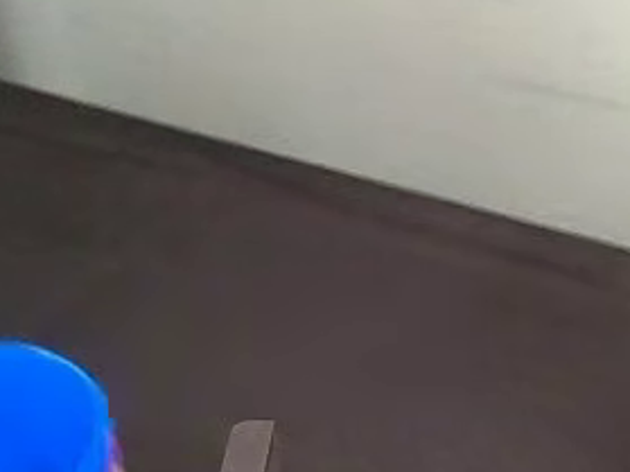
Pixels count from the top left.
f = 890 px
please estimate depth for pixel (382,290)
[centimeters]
39.5 cm.
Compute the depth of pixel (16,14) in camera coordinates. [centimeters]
97.8 cm.
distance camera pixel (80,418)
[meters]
0.201 m.
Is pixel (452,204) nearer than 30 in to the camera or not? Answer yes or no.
Yes.
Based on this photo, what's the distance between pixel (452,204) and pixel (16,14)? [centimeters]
68.7 cm.
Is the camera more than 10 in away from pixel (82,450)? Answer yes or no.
No.
